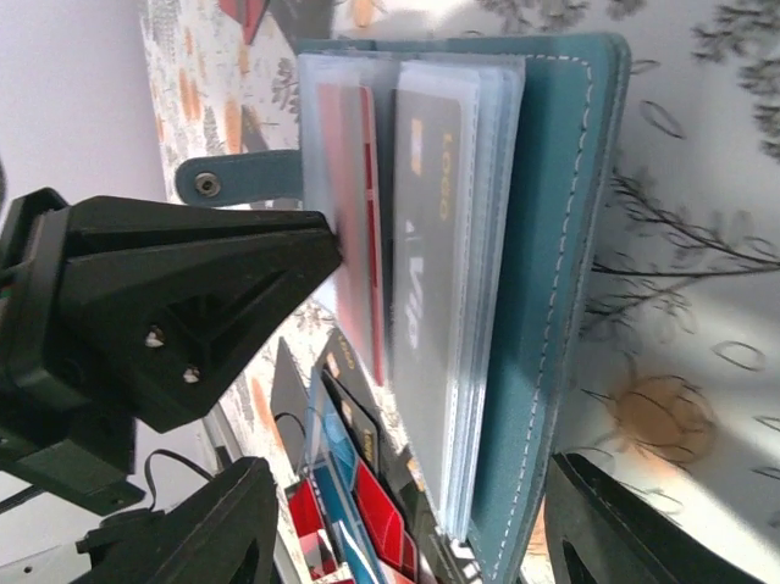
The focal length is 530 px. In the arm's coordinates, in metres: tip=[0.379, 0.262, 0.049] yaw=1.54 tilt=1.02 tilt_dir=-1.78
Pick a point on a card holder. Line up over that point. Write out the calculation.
Card holder: pixel (577, 65)
Spot straight below the gripper: (483, 456)
Offset right in the picture ~ 0.017 m
Offset up in the picture ~ 0.070 m
Picture right, in the arm's axes = (cos(yaw), sin(yaw)) = (cos(1.54), sin(1.54)) = (0.031, 1.000)
Picture up, in the arm's axes = (-sin(yaw), cos(yaw)) = (-1.000, 0.031)
Move = offset right * picture right + offset up * picture up = 0.017 * (0.031, 1.000) + 0.070 * (-1.000, 0.031) = (-0.069, 0.019) m
Target = tip + move = (0.379, 0.262) + (-0.069, 0.019) = (0.310, 0.281) m
Distance to move = sqrt((-0.069)**2 + 0.019**2) = 0.072 m
Lined up before the move (within 0.02 m)? 0.072 >= 0.02, so no
